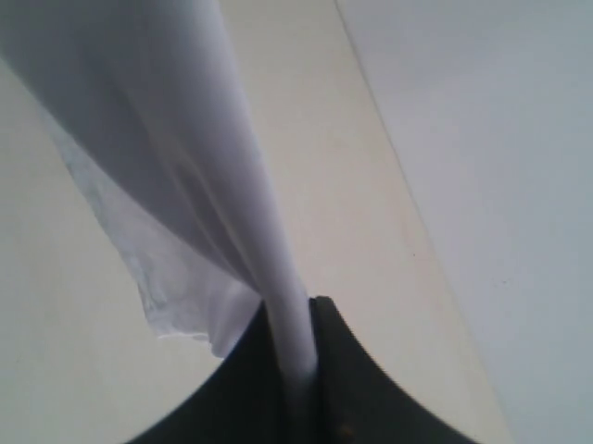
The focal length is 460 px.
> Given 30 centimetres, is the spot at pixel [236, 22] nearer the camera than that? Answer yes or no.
No
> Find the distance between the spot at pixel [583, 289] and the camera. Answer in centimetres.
44.0 centimetres
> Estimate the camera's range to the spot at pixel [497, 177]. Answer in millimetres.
490 millimetres
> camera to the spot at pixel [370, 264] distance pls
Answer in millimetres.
547 millimetres
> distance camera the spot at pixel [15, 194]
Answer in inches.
14.8 inches
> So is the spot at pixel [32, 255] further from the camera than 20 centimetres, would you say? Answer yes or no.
Yes
